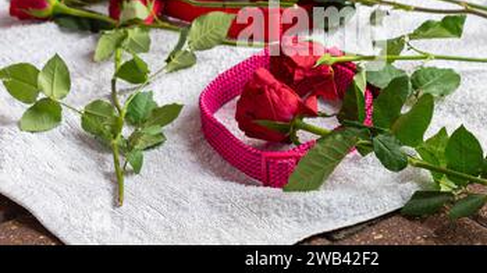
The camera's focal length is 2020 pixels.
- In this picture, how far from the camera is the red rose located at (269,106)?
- about 142.5 cm
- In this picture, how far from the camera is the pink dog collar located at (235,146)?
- about 146.0 cm
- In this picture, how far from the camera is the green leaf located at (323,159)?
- about 138.4 cm
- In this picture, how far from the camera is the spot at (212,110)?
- about 154.3 cm
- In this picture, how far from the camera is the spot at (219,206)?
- about 142.6 cm
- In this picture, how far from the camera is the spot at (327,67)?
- about 147.7 cm
